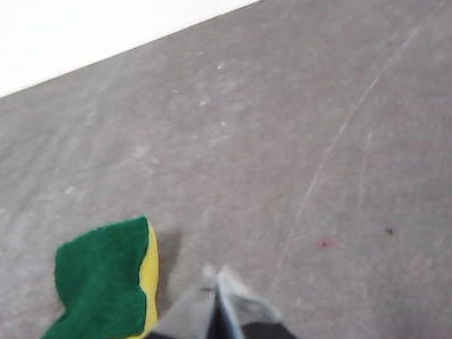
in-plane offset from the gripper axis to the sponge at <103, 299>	6.4 centimeters left, then 9.1 centimeters down
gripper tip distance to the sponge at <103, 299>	17.8 centimeters
